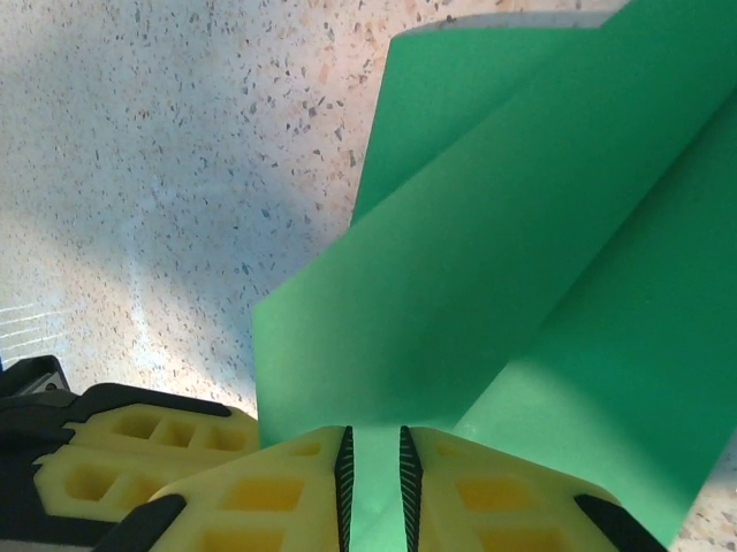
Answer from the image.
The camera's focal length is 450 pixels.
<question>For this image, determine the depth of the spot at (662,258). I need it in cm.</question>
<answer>Roughly 8.1 cm.</answer>
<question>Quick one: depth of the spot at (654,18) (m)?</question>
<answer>Roughly 0.074 m.</answer>
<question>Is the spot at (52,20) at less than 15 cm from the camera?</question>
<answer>No.</answer>
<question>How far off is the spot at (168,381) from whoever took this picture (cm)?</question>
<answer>Roughly 24.1 cm.</answer>
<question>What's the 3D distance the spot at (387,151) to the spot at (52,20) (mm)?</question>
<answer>Roughly 243 mm.</answer>
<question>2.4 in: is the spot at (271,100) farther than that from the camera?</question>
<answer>Yes.</answer>
